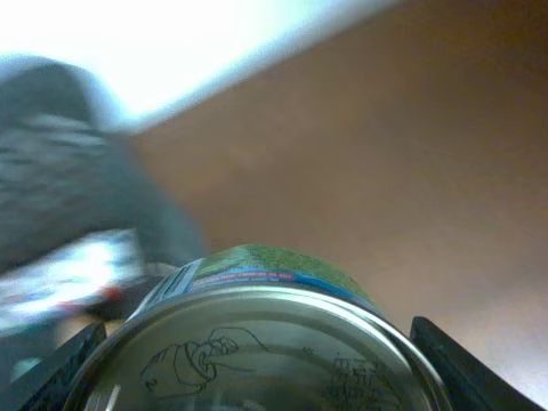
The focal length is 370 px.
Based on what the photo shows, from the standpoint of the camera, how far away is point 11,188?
327mm

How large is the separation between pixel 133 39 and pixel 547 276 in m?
0.527

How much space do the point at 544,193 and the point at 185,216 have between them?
1.398ft

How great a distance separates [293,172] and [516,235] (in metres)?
0.262

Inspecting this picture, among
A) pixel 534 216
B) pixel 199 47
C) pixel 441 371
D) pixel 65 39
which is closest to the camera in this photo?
pixel 441 371

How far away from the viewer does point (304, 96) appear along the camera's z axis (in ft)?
1.638

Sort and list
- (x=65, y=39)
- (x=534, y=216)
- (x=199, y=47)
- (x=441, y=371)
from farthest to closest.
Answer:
(x=199, y=47) → (x=534, y=216) → (x=65, y=39) → (x=441, y=371)

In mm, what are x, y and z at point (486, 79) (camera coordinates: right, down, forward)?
(264, -157, 464)

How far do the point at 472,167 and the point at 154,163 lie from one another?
16.03 inches

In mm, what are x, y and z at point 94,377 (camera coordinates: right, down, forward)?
(-33, 32, 67)

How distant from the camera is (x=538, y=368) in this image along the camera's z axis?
38.5cm

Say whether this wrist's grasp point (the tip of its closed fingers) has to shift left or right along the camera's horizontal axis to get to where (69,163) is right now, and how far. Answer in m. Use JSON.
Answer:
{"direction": "left", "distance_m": 0.184}

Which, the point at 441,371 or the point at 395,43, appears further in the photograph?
the point at 395,43

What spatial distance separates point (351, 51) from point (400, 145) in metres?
0.150

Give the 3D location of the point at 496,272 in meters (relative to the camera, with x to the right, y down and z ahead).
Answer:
(0.244, 0.073, 0.412)

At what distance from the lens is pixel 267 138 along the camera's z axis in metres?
0.494

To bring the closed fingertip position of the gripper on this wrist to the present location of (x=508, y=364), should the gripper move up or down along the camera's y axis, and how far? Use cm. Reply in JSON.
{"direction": "down", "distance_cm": 13.1}

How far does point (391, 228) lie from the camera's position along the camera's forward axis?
441 mm

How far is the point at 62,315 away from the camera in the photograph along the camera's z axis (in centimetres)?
42.5

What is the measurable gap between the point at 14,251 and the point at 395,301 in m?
0.449

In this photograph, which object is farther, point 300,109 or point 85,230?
point 300,109

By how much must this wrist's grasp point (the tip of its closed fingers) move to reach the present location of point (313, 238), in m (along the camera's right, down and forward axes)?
(0.051, 0.005, 0.358)

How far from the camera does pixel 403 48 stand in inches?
19.38

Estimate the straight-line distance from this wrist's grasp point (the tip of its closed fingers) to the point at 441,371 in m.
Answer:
0.043

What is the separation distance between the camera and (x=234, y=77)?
524 millimetres

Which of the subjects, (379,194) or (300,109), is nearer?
(379,194)

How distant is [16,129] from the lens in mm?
268
